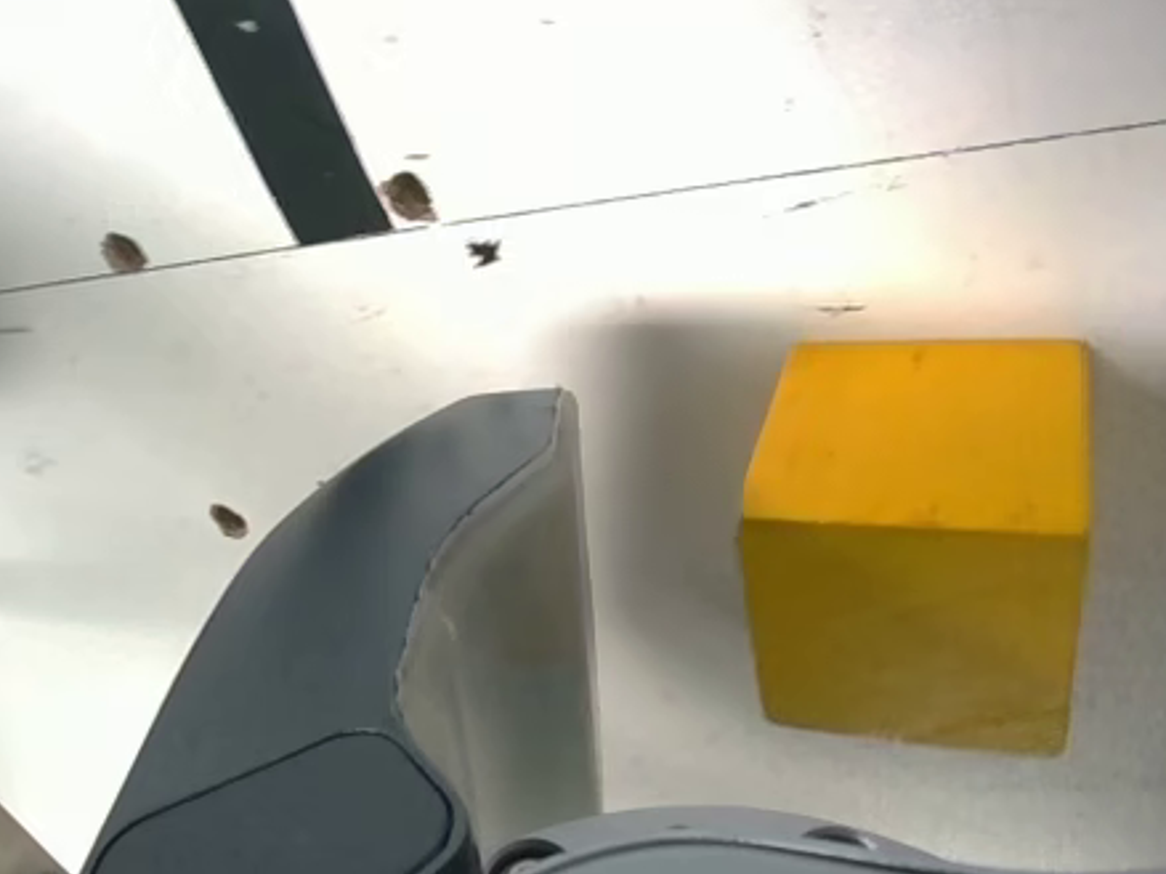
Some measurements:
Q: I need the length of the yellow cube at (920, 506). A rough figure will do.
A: around 5 centimetres
